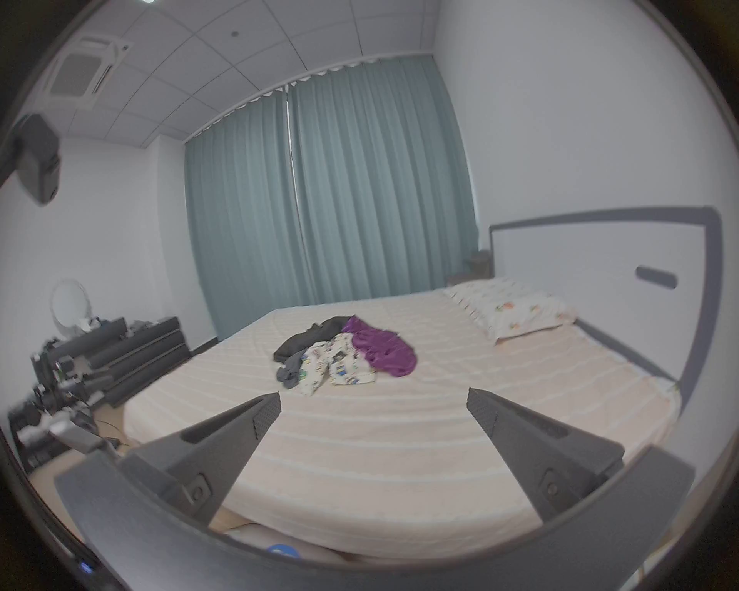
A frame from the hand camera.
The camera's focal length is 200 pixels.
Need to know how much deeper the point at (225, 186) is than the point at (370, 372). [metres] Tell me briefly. 1.19m.
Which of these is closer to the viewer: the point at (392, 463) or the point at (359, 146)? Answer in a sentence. The point at (392, 463) is closer to the camera.
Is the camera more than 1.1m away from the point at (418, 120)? yes
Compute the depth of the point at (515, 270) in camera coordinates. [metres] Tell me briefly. Around 1.07m.
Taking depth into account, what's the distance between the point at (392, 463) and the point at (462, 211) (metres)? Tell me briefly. About 1.91m.
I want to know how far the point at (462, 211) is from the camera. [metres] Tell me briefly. Maybe 1.65m.
